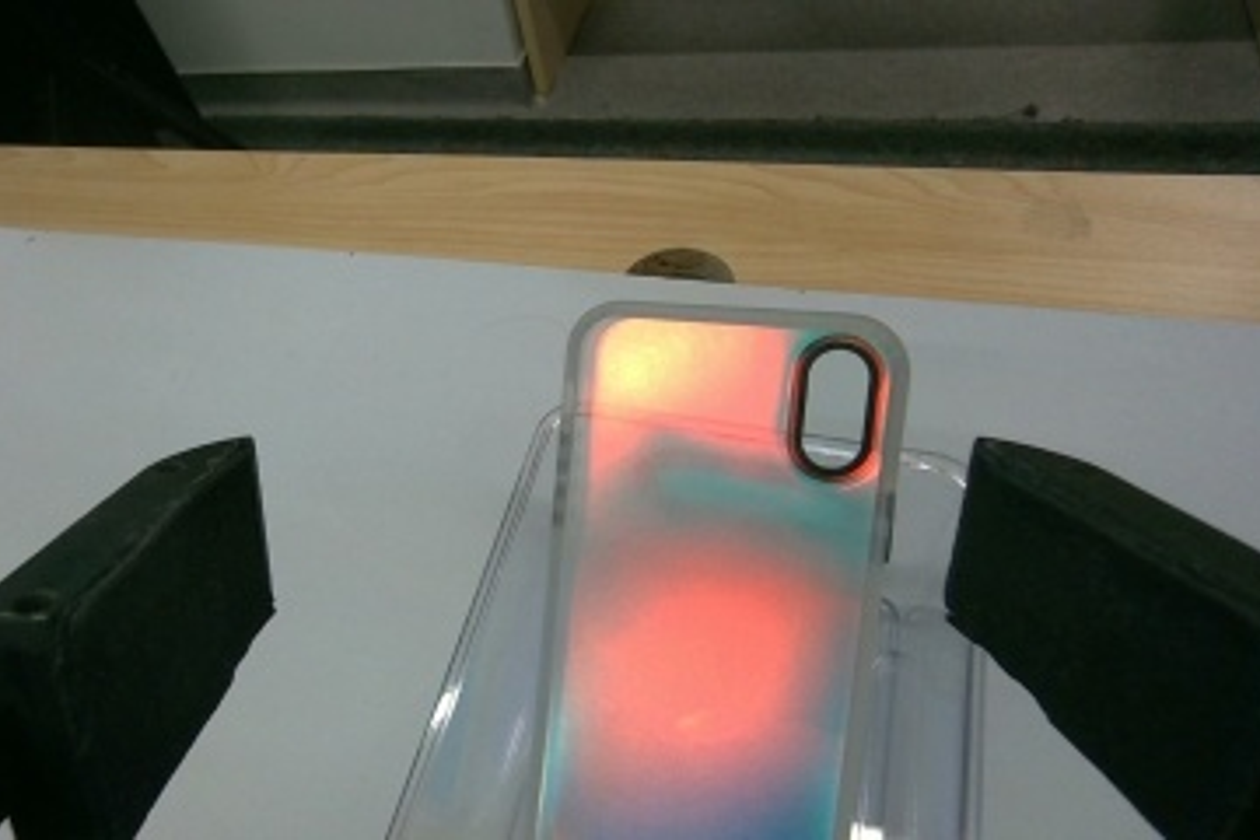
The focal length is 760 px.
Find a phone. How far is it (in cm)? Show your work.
Location: (722, 516)
Opposite edges: (555, 566), (873, 588)
Size in the image = √((873 - 555)² + (588 - 566)²) = 319 px
True size ≈ 6.8 cm
Distance from the camera = focal length × true size / size in the image = 760 × 6.8 / 319 = 16.2 cm
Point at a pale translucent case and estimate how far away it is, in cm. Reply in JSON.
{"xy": [470, 785], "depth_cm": 21.1}
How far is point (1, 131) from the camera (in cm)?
122.2
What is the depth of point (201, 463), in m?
0.082
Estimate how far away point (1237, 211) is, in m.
0.291
